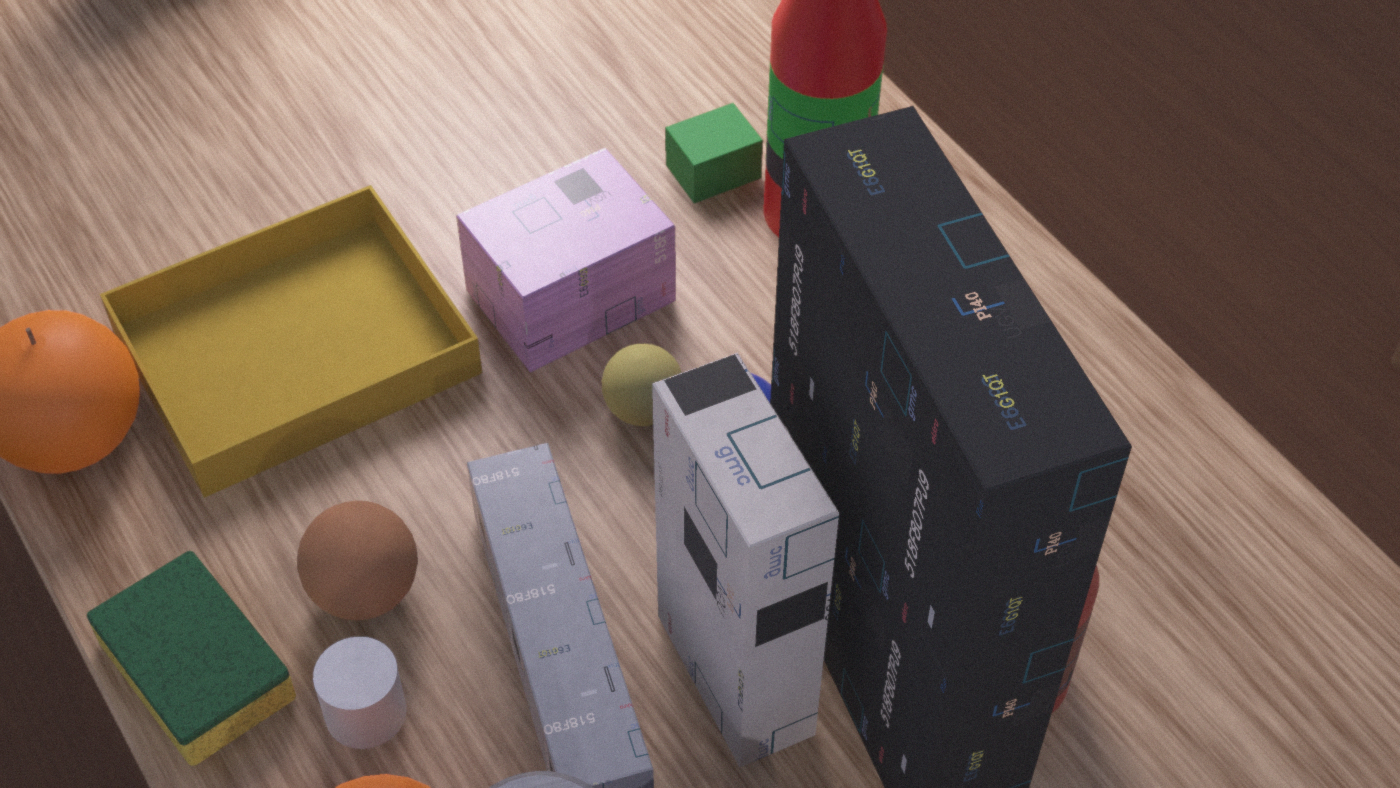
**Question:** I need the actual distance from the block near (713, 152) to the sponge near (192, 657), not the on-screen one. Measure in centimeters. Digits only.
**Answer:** 40.8

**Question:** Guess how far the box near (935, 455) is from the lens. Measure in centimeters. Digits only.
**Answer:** 68.0

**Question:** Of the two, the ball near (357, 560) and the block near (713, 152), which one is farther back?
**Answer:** block

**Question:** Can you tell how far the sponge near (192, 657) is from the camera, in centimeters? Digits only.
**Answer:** 88.5

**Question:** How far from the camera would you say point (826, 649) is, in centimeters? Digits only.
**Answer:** 90.4

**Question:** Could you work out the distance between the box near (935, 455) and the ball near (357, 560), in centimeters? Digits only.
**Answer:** 32.4

